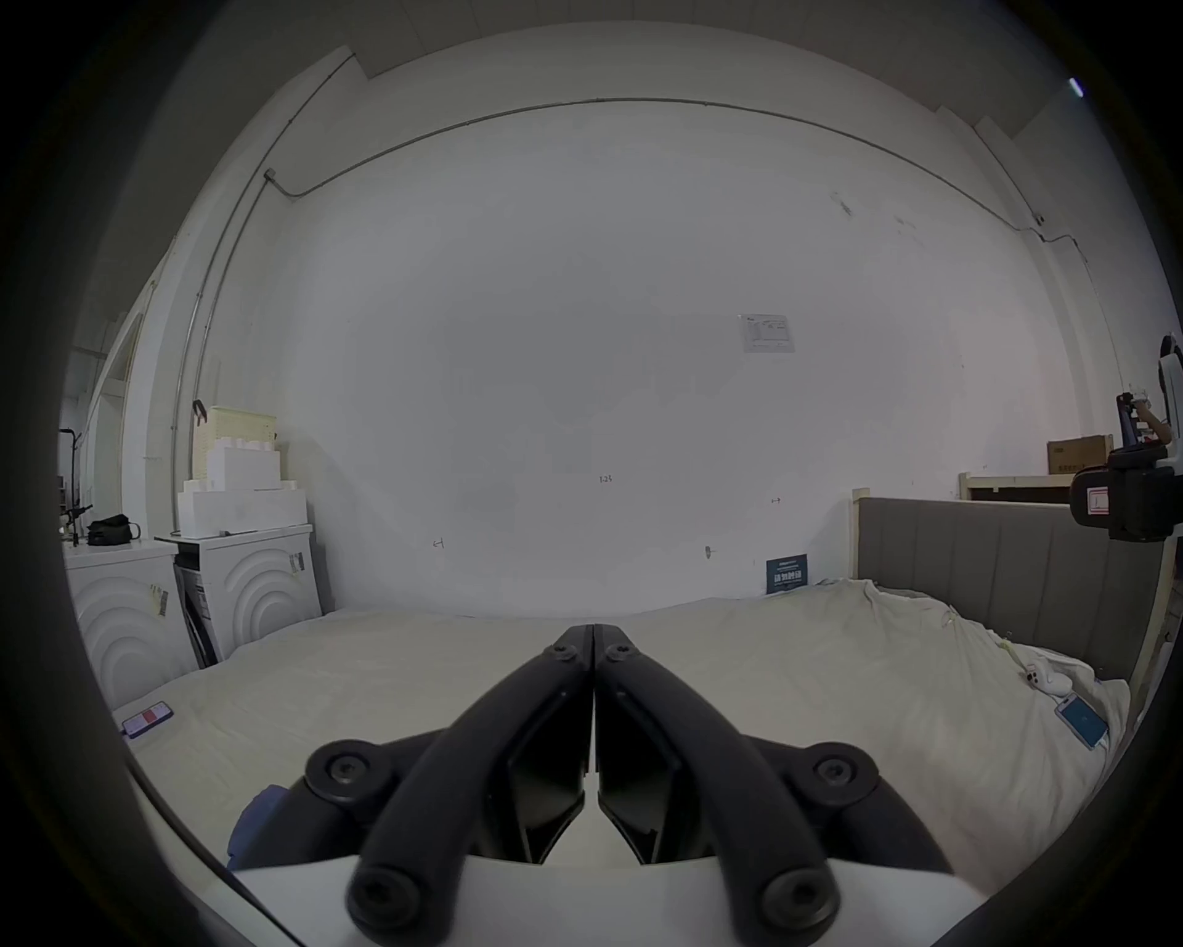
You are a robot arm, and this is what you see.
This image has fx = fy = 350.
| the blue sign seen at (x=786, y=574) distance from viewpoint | 1138 mm. |
